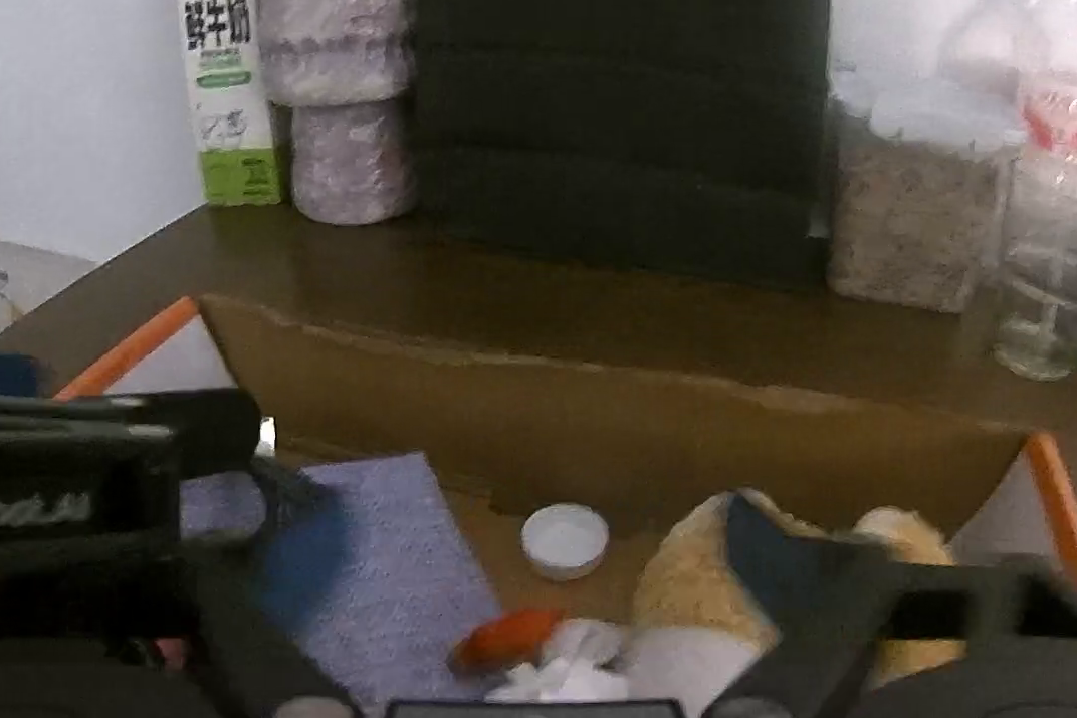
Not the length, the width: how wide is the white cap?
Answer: 1.3in
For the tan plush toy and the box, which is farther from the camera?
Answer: the box
